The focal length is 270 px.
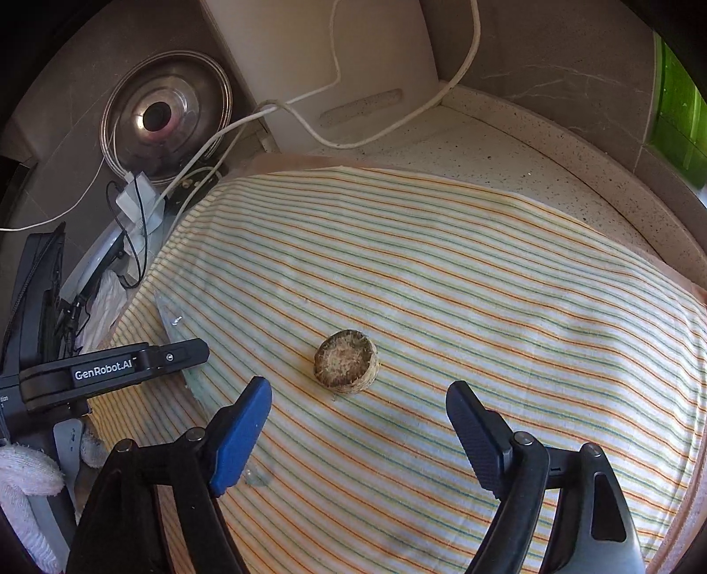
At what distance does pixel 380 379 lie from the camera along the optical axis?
0.15 m

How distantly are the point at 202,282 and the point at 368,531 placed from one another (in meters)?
0.24

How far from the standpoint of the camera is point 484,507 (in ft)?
0.30

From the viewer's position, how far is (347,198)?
229mm

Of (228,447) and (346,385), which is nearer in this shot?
(228,447)

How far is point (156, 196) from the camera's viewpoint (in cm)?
33.0

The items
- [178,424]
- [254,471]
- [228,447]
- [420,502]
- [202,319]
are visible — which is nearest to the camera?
[228,447]

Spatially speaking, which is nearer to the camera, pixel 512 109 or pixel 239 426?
pixel 239 426

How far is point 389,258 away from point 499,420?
13.5 centimetres

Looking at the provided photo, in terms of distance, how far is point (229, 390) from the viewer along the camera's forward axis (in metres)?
0.17

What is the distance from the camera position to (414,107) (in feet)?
1.17

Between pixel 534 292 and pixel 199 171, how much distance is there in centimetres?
53.3

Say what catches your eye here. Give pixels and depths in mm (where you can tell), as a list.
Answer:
- strip (170, 319): 224 mm
- white board (318, 66)
- green bottle (676, 110)
- metal lid (163, 115): 325 mm

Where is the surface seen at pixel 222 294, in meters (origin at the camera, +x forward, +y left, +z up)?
(0.217, 0.115, 0.010)

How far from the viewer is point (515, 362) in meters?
0.13

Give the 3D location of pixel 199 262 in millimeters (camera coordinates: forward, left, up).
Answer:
(251, 164, 46)

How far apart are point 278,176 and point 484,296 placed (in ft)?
0.85

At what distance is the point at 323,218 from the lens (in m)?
0.22
